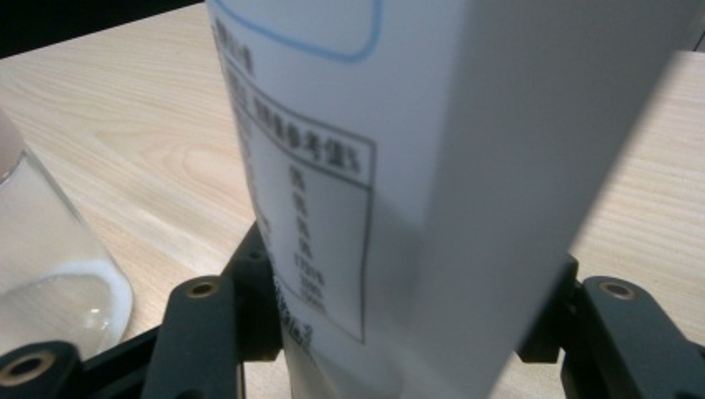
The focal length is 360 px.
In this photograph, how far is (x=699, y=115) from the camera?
254 millimetres

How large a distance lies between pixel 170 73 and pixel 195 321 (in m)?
0.371

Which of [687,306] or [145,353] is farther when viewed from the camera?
[687,306]

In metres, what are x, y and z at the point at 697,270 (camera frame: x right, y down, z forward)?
(0.150, 0.031, 0.156)

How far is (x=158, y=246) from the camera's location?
18.2 cm

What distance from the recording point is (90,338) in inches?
4.99

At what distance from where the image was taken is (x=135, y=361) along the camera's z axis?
0.207ft

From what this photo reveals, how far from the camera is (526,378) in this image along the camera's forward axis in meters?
0.125

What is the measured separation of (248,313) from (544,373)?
0.360ft

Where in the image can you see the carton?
(391, 167)

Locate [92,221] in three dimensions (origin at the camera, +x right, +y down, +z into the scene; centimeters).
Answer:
(-14.4, 1.3, 19.9)

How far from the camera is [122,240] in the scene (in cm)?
18.7

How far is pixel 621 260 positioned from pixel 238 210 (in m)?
0.189

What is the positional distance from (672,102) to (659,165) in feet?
0.325

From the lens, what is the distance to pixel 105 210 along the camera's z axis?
0.678ft

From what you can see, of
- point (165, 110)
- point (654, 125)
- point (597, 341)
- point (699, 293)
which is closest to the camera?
point (597, 341)

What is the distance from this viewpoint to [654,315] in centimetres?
6.1

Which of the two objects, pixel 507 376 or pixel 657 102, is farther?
pixel 657 102
